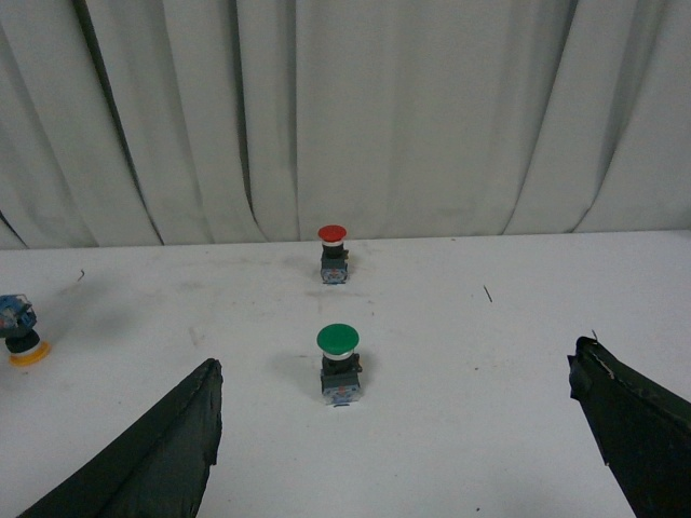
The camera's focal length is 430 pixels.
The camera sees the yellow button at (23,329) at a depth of 18.2 inches.
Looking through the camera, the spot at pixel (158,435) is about 2.9 inches away.
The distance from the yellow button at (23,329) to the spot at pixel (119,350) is 3.8 inches.
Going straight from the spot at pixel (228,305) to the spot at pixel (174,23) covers 13.8 inches.
